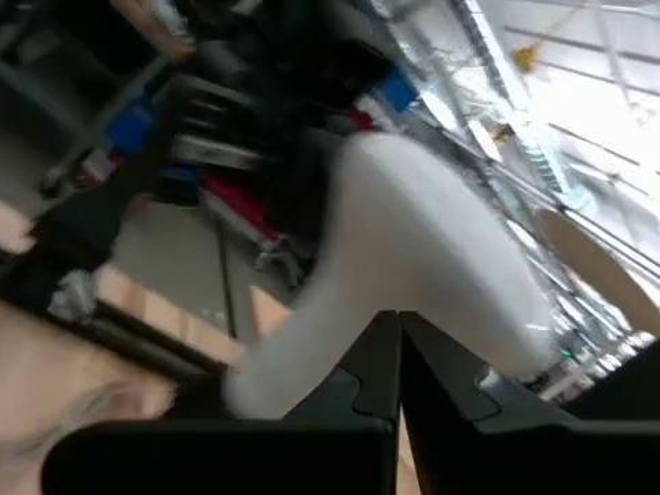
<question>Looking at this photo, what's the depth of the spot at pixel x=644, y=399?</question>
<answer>approximately 112.1 cm</answer>
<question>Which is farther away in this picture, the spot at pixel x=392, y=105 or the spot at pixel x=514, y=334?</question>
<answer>the spot at pixel x=392, y=105</answer>
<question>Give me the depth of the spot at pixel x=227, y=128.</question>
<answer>approximately 20.5 cm</answer>
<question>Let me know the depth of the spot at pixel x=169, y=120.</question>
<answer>approximately 20.1 cm</answer>
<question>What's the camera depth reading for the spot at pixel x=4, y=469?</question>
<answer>approximately 41.7 cm</answer>
